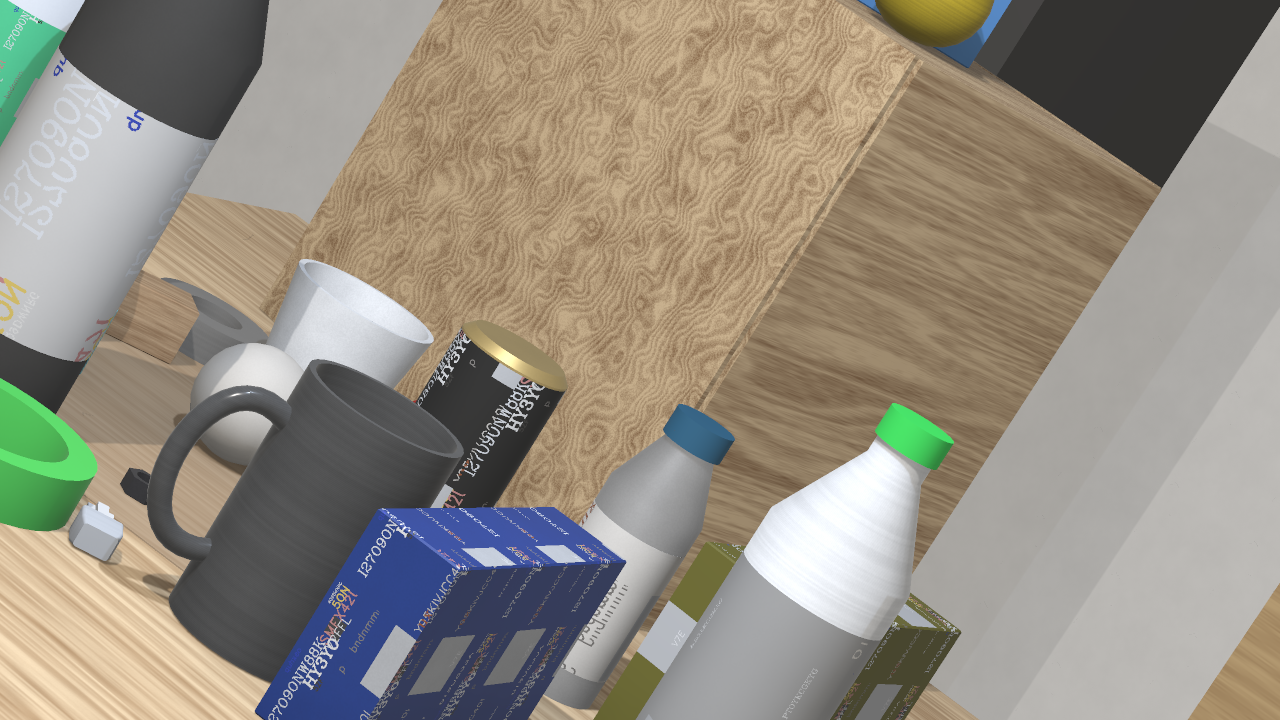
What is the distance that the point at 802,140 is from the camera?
5.343 ft

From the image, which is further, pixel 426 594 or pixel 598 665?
pixel 598 665

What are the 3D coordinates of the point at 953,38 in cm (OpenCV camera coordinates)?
(15.9, -16.3, 168.6)

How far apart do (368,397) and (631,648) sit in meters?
0.346

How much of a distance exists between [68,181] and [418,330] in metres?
0.330

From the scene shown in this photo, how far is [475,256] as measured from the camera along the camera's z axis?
175.2cm

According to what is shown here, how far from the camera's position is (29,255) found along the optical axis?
4.487 ft

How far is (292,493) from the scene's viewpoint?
1.288 m

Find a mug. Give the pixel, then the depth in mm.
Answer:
[294, 504], 1287 mm

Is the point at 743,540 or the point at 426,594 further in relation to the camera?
the point at 743,540

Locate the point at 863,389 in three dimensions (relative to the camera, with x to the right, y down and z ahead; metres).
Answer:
(0.114, 0.015, 1.697)

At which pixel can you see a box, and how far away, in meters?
(446, 617), 1.251 meters

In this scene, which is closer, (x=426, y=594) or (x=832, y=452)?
(x=426, y=594)

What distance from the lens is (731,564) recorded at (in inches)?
57.46

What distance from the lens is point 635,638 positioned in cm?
166.9

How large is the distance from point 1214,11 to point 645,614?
5.024ft

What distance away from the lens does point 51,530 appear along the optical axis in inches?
52.01

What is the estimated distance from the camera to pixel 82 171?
1361 mm

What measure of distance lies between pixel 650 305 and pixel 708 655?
34.0 centimetres
